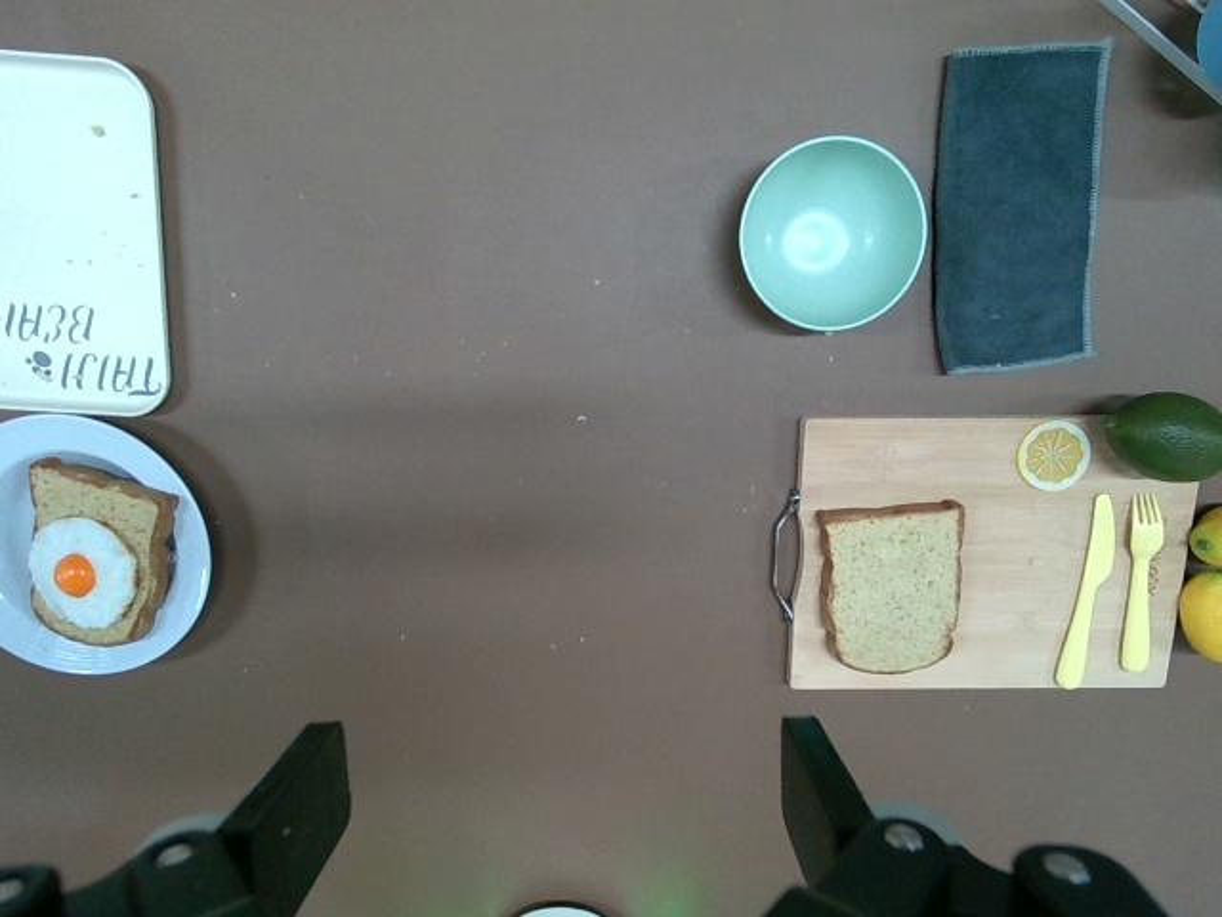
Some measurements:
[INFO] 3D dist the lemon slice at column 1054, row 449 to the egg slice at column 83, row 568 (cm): 77.3
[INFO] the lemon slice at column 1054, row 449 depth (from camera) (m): 0.589
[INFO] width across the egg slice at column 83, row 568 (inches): 3.2
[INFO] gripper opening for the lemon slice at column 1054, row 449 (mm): 58
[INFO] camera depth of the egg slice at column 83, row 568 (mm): 570
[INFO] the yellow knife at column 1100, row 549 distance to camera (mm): 607
